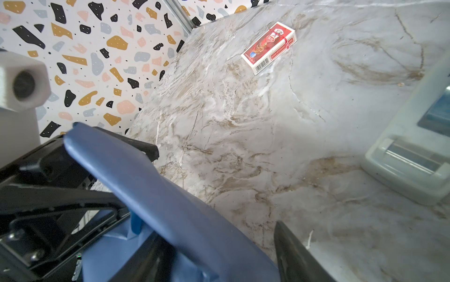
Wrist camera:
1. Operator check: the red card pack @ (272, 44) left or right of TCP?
Right.
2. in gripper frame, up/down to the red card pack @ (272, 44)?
Up: 0.103 meters.
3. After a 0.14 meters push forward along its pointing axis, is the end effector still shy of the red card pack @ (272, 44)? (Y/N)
Y.
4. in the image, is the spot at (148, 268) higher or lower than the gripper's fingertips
Lower.
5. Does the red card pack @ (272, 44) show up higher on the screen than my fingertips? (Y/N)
Y.
